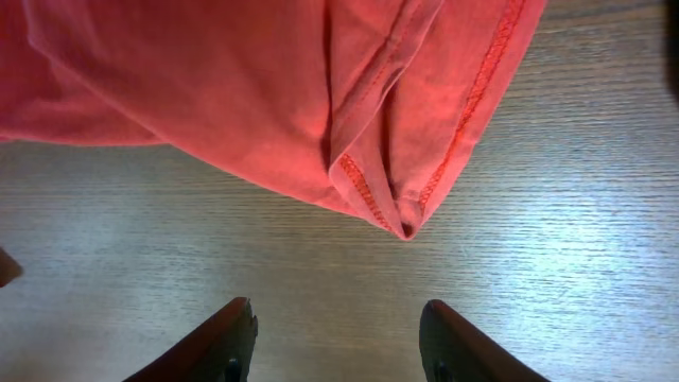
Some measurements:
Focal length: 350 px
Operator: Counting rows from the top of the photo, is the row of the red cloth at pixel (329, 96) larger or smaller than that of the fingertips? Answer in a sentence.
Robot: The row number is smaller for the red cloth at pixel (329, 96).
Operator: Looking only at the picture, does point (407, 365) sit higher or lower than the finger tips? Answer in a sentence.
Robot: In the picture, point (407, 365) appears lower than the finger tips.
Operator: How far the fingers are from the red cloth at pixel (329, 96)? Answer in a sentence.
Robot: The red cloth is located 98 mm from the end effector's fingertips.
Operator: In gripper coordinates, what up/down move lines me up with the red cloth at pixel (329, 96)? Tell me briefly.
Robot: It's 45 mm up in the gripper's frame.
